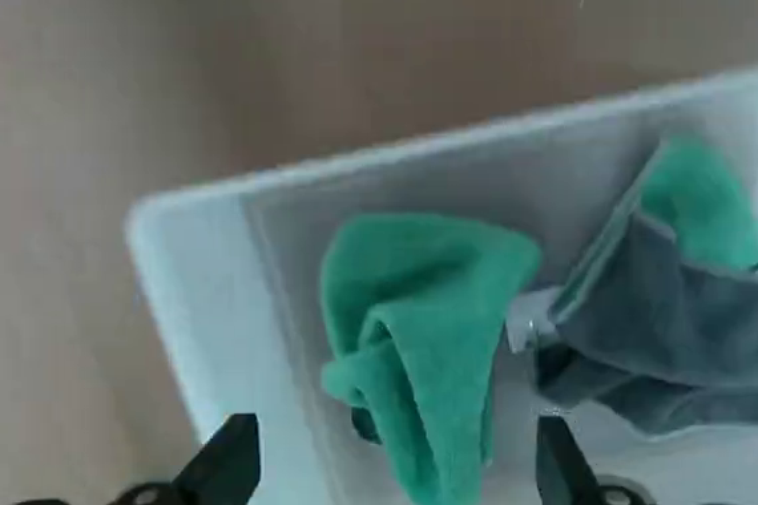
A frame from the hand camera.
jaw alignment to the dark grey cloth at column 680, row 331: right: 13.5 centimeters, up: 0.1 centimeters
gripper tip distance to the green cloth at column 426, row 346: 9.3 centimeters
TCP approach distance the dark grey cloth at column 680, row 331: 10.9 centimeters
